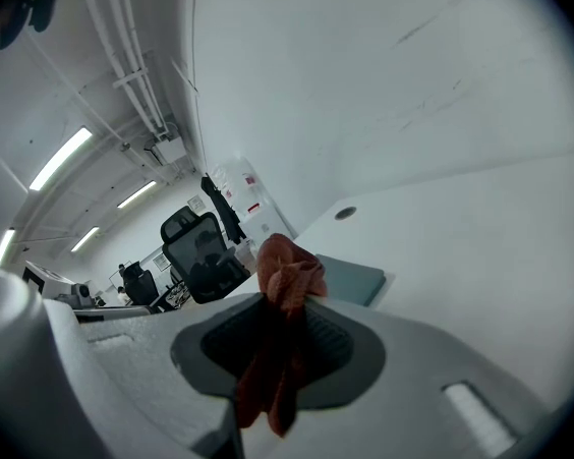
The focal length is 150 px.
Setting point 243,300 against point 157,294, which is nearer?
point 243,300

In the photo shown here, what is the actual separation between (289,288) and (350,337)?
48 mm

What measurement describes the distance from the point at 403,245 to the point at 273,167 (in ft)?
2.701

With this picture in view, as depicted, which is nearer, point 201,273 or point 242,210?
point 201,273

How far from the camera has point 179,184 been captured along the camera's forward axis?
143.76 inches

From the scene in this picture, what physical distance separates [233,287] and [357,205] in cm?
107.6

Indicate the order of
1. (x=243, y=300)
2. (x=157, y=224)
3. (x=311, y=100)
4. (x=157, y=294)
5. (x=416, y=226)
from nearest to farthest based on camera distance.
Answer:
1. (x=243, y=300)
2. (x=416, y=226)
3. (x=311, y=100)
4. (x=157, y=294)
5. (x=157, y=224)

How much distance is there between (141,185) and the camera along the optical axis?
294.7 centimetres

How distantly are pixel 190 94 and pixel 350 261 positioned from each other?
209.5 centimetres

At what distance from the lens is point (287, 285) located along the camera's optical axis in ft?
0.330

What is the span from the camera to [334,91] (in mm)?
340

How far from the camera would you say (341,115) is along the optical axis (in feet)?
1.252

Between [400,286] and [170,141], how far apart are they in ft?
11.764

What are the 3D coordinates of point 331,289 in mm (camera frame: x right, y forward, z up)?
(65, 215, -87)

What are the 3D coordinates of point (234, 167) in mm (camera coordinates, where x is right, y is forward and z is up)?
(-414, 1123, 493)

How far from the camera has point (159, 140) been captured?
2035 millimetres

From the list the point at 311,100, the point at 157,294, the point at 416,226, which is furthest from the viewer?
the point at 157,294

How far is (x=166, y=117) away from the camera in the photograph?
199.7cm

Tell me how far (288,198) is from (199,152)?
2.577 metres

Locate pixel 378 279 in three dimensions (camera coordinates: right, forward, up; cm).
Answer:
(11.7, 18.1, -6.5)

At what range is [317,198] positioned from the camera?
2.441 ft

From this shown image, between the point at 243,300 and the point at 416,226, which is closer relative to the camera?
the point at 243,300

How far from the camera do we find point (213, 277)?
41.77 inches
